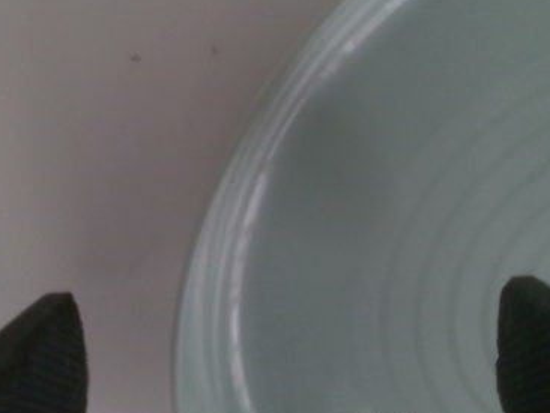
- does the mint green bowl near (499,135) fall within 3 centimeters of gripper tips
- No.
